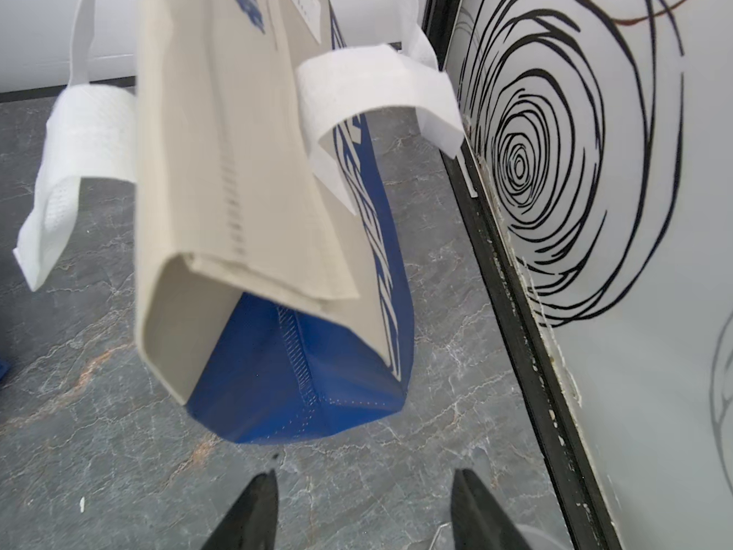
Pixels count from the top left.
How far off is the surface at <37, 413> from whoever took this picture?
28.1 cm

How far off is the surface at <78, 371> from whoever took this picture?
29.4 cm

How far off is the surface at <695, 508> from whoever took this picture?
23.3 cm

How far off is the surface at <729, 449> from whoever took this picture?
20.7 cm

